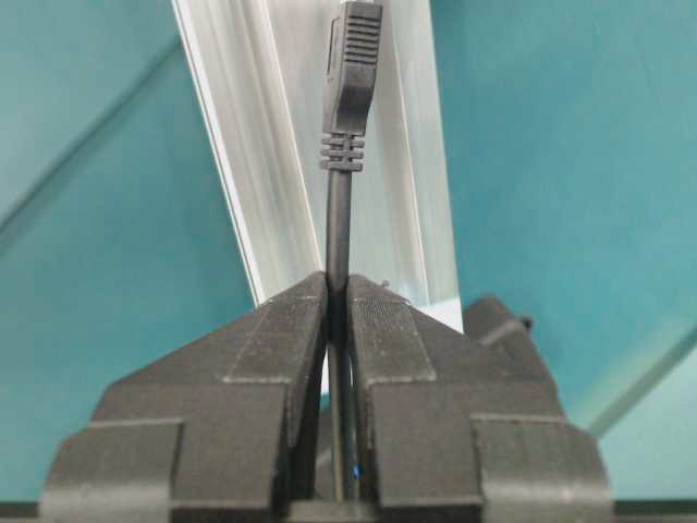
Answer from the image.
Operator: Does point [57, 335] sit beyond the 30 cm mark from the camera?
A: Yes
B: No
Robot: B
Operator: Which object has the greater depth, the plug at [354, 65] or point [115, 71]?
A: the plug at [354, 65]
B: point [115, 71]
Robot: B
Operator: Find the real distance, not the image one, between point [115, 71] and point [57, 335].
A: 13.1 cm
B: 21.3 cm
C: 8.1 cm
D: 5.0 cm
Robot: C
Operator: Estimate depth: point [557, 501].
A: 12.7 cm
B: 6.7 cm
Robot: B
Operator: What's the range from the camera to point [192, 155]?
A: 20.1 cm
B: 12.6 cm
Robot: A
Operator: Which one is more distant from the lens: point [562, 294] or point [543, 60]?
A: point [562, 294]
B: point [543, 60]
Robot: A
